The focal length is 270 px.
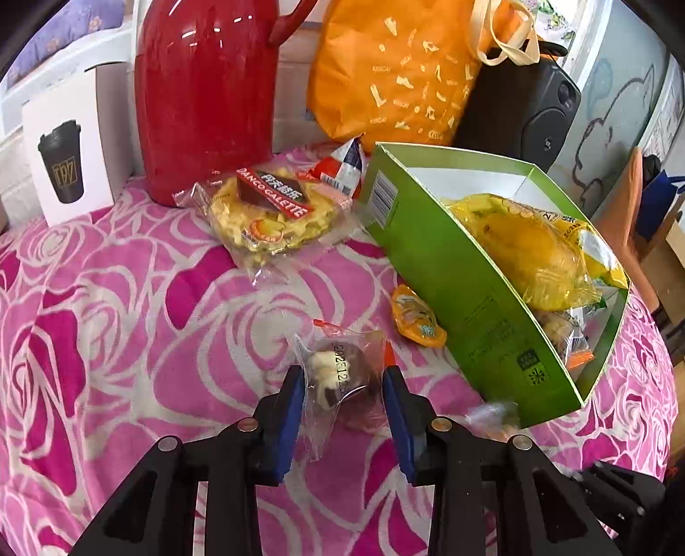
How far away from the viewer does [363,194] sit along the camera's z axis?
0.692ft

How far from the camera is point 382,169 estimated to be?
0.180m

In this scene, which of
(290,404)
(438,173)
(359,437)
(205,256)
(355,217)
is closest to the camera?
(290,404)

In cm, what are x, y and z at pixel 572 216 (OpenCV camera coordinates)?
(30.0, -8.9, 26.0)

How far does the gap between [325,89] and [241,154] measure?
9.7 cm

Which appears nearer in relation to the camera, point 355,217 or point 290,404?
point 290,404

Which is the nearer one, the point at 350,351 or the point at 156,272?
the point at 350,351

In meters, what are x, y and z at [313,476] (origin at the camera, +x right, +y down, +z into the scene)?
(-0.014, 0.089, 0.100)

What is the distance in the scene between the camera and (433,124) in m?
0.300

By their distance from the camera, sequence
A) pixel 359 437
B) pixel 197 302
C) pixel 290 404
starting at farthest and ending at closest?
1. pixel 197 302
2. pixel 359 437
3. pixel 290 404

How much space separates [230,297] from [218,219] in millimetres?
52

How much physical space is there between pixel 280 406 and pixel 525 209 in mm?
163

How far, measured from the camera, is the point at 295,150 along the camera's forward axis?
0.297m

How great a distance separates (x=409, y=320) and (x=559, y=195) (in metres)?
0.309

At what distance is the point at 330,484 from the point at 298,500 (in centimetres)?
1.7

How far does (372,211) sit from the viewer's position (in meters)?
0.207

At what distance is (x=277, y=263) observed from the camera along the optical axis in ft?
0.570

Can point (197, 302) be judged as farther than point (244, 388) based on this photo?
Yes

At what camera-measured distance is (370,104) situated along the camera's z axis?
0.752 ft

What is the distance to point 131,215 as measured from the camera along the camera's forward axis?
182 millimetres

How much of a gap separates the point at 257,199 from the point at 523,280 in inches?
6.49

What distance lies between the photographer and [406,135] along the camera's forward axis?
288mm

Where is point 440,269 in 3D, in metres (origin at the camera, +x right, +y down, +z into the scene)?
(0.059, -0.006, 0.158)
